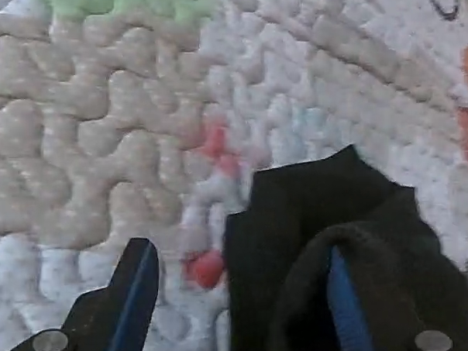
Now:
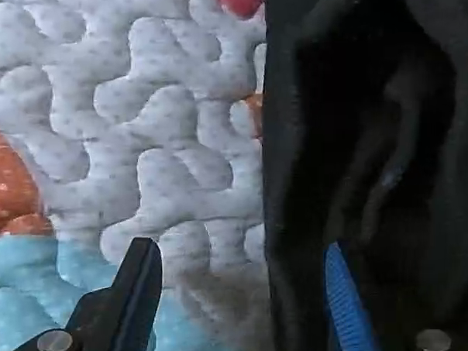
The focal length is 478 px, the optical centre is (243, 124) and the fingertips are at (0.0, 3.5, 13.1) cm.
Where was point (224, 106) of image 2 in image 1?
out of view
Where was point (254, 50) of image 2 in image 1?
[217, 319]
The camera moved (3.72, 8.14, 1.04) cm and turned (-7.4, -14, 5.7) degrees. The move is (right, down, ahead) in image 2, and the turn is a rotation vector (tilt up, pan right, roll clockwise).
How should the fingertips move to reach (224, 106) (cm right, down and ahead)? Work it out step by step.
In image 1: out of view, so can't triangulate
Depth ≈ 16.3 cm
Right of the camera = (x - centre x) × depth / focal length = (224 - 243) × 16.3 / 478 = -0.6 cm
Down from the camera = (y - centre y) × depth / focal length = (106 - 124) × 16.3 / 478 = -0.6 cm
From the fingertips = (right, down, depth) - fingertips = (-0.6, -0.6, 16.3) - (0.0, 3.5, 13.1) = (-0.6, -4.1, 3.2) cm
Between the fingers? no
